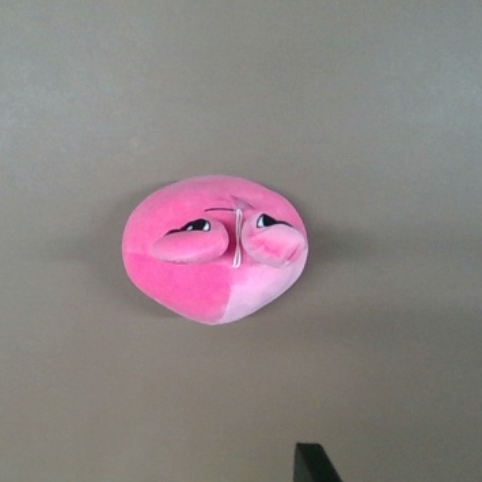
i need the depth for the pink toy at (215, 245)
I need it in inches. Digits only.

16.2

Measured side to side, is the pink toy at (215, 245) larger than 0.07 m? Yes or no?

yes

